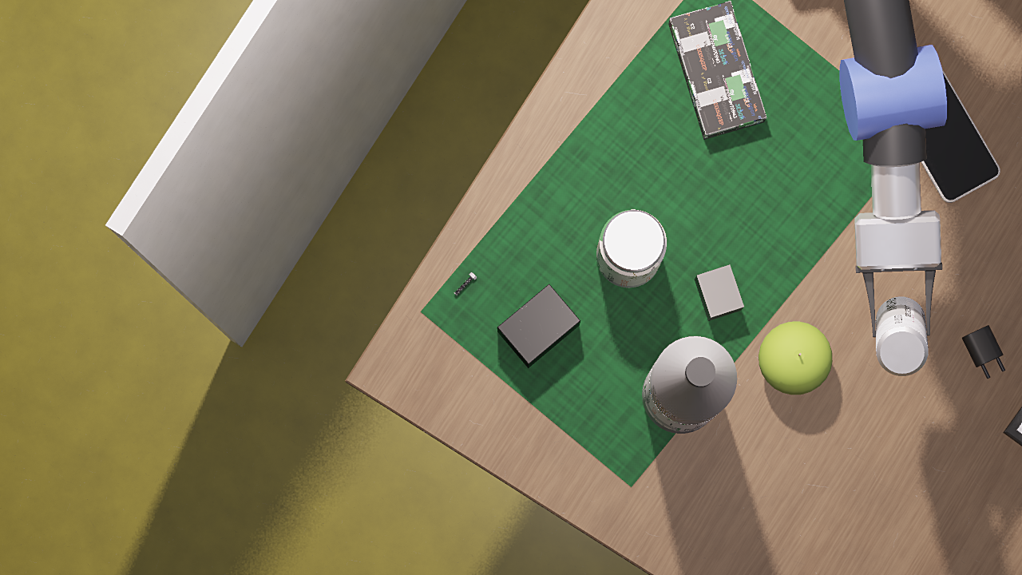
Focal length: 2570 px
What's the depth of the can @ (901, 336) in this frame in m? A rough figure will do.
2.6
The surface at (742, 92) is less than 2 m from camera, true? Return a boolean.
False
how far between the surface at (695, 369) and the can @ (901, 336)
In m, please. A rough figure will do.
0.2
